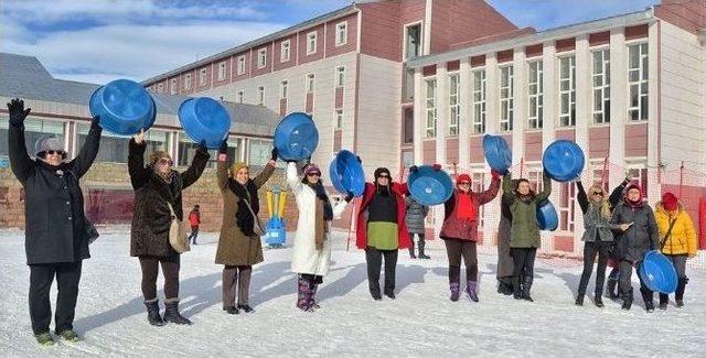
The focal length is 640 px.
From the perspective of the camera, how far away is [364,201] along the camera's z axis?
862cm

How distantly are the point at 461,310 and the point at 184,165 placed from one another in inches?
852

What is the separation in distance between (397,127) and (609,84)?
12.1 metres

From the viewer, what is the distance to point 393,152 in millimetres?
30688

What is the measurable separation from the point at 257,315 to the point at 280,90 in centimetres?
2873

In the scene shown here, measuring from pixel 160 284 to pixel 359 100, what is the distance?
21628 millimetres

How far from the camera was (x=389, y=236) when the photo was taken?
27.8ft

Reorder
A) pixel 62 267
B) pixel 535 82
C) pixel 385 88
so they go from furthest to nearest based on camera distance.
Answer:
1. pixel 385 88
2. pixel 535 82
3. pixel 62 267

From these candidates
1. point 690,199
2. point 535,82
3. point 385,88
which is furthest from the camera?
point 385,88

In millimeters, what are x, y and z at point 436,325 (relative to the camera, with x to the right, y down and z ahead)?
(886, 1561, 6770)

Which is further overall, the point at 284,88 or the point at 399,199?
the point at 284,88

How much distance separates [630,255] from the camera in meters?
8.11

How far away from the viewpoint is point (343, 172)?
8.43m

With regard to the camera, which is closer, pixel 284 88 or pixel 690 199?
pixel 690 199

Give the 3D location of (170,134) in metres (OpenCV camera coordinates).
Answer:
(-7.91, -1.91, 27.55)

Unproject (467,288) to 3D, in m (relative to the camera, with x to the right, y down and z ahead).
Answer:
(1.56, 1.49, 8.70)

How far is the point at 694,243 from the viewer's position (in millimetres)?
8742

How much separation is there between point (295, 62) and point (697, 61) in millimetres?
19798

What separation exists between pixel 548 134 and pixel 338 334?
1715 centimetres

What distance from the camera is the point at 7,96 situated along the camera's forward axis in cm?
2466

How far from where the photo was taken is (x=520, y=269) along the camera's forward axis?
8930 millimetres

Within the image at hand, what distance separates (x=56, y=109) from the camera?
82.2 ft
